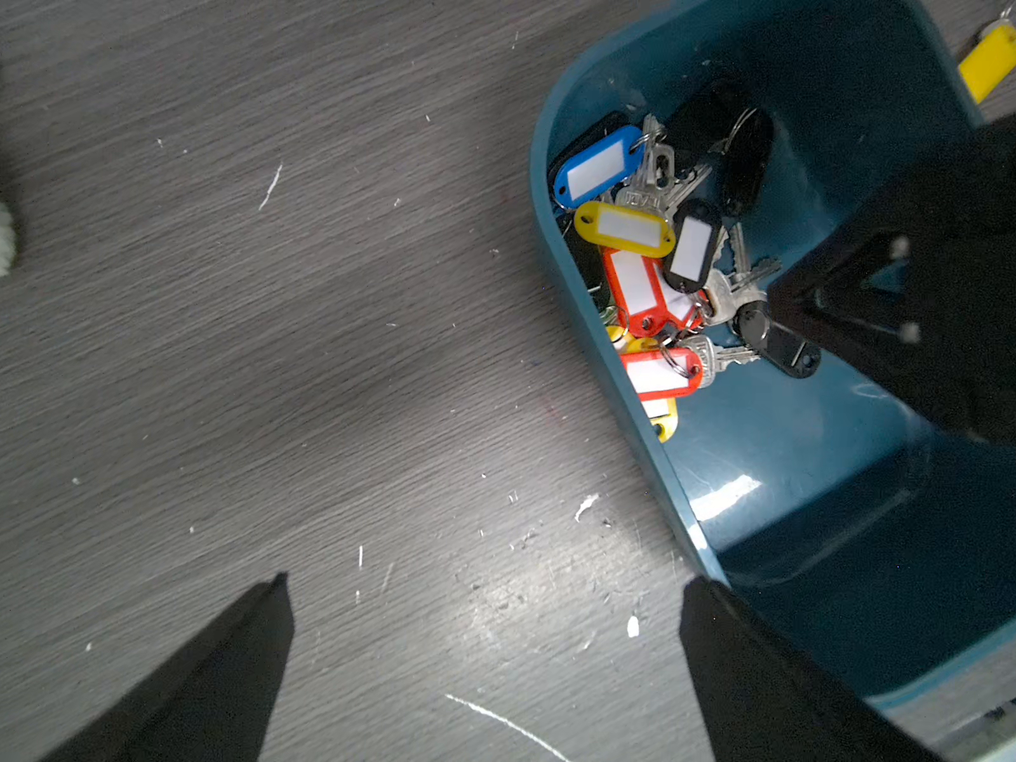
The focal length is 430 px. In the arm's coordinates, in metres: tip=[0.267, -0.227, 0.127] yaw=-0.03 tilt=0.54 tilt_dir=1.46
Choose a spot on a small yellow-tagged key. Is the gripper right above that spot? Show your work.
Small yellow-tagged key: pixel (613, 226)
Spot straight below the gripper: (464, 495)
Gap right in the picture ≈ 0.068 m
Gap up in the picture ≈ 0.119 m
Picture right, in the arm's axes = (cos(yaw), sin(yaw)) = (cos(-0.03), sin(-0.03)) = (1.000, -0.030)
Picture up, in the arm's axes = (-sin(yaw), cos(yaw)) = (0.030, 1.000)
Move = gap right * picture right + gap up * picture up = 0.068 * (1.000, -0.030) + 0.119 * (0.030, 1.000) = (0.072, 0.117) m
Goal = tip + move = (0.267, -0.227) + (0.072, 0.117) = (0.339, -0.110) m
Length of the move = sqrt(0.072^2 + 0.117^2) = 0.137 m
Lined up (within 0.02 m)? 0.137 >= 0.02, so no
